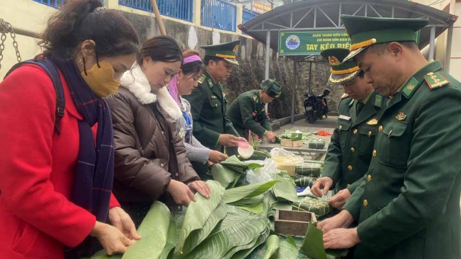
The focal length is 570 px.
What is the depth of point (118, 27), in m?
2.012
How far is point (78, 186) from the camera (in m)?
1.954
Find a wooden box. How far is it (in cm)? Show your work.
Position in the image: (292, 222)
Edge pixels: (275, 223), (316, 220)
Span in the image = √((316 − 275)² + (223 − 220)²) = 41 px
True span ≈ 18.4 cm
Distance from the camera = focal length × true span / span in the image = 570 × 18.4 / 41 = 255.8 cm
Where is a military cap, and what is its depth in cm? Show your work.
Position in the image: (379, 30)
Edge pixels: (348, 34), (428, 23)
Span in the image = √((428 − 348)² + (34 − 23)²) = 81 px
True span ≈ 32.3 cm
Distance from the camera = focal length × true span / span in the image = 570 × 32.3 / 81 = 227.3 cm
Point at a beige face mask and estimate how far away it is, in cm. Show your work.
Position in the image: (101, 79)
Edge pixels: (91, 68), (114, 92)
Span in the image = √((114 − 91)² + (92 − 68)²) = 33 px
True span ≈ 12.1 cm
Distance from the camera = focal length × true span / span in the image = 570 × 12.1 / 33 = 209.0 cm
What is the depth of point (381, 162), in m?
2.263
